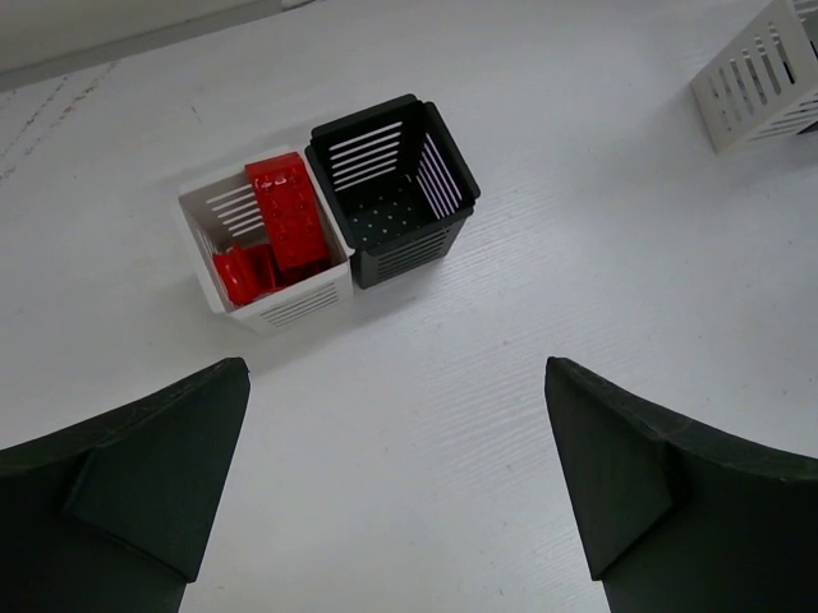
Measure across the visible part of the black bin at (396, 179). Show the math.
Actual size ≈ 8.4 cm
Edges: (332, 211), (463, 159)
Apparent size = √((463 - 332)² + (211 - 159)²) = 141 px
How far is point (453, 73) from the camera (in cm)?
43.1
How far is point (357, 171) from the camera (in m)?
0.363
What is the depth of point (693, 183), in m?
0.433
